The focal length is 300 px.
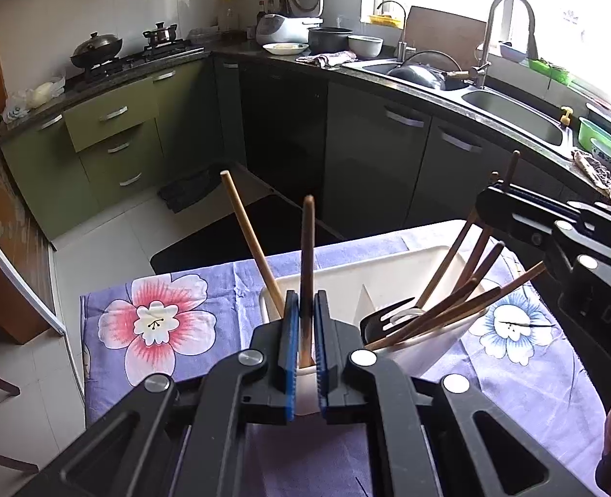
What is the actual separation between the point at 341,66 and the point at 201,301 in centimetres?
92.4

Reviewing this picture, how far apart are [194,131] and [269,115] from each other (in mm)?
580

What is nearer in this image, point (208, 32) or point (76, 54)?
point (76, 54)

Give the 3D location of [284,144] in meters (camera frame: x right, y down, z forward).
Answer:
(-0.098, -0.477, 1.312)

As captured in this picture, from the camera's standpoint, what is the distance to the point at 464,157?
2.262 feet

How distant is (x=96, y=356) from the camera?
0.940ft

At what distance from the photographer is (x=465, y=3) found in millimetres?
850

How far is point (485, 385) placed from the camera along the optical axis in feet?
0.879

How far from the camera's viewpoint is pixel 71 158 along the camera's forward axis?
1.120 metres

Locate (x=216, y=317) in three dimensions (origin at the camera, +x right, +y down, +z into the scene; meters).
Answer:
(-0.106, 0.083, 0.338)

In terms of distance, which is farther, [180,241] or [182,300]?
[180,241]

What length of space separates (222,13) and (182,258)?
69.10 inches

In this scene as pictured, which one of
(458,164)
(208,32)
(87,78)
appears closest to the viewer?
(458,164)

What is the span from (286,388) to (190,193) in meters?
1.769

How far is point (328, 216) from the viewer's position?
4.389ft

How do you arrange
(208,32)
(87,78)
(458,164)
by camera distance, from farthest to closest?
1. (208,32)
2. (87,78)
3. (458,164)

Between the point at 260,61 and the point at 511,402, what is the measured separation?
1.357 metres

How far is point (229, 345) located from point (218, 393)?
0.874ft

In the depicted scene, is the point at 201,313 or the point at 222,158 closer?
the point at 201,313

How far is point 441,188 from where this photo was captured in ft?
2.629

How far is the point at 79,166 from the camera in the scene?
1179 millimetres

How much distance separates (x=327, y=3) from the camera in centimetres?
122.5

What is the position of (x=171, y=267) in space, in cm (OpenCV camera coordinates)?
(-63.2, 9.6, 130.8)
